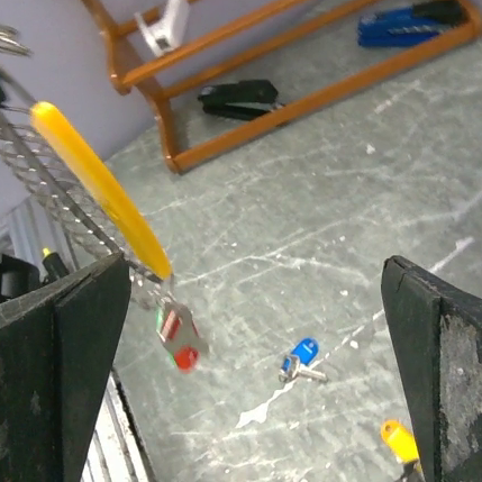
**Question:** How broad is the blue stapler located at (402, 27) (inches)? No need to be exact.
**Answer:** Around 2 inches across.

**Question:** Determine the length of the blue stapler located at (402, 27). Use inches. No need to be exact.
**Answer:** That's around 6 inches.

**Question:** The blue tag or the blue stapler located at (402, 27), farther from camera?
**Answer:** The blue stapler lies farther out.

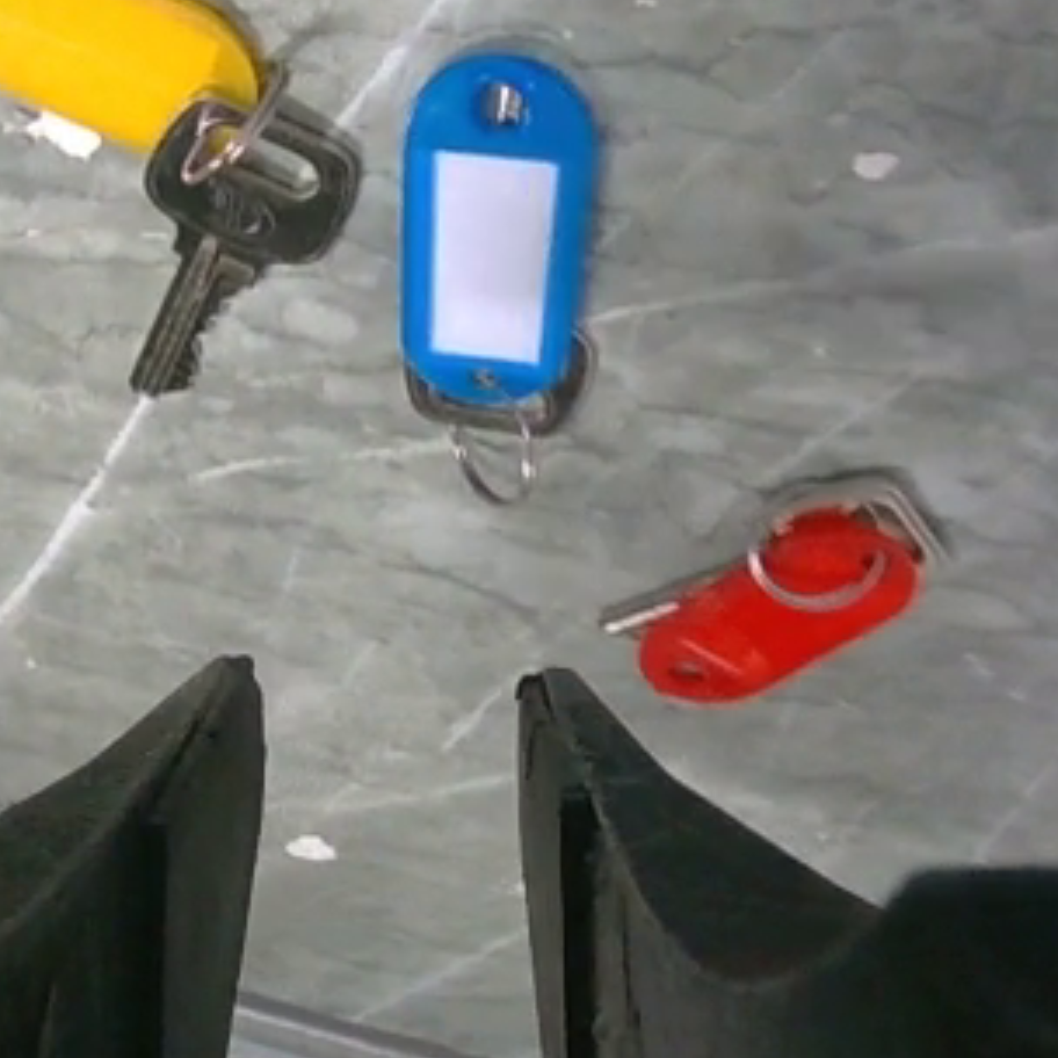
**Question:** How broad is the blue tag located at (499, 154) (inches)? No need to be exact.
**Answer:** Around 1 inch across.

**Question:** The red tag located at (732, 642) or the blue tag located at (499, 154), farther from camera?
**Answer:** The red tag lies farther out.

